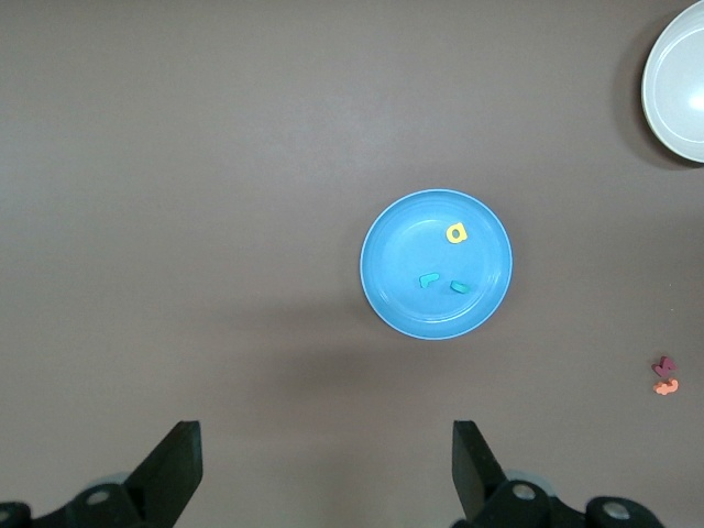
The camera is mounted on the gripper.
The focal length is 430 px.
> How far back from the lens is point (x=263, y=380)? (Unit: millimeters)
601 millimeters
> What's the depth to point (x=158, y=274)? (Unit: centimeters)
58.0 centimeters
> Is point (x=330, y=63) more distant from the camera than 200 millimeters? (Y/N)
Y
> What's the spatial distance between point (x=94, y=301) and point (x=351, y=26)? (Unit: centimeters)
50.3 centimeters
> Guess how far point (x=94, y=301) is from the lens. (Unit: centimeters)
58.7 centimeters
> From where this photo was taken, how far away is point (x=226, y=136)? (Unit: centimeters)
55.3 centimeters
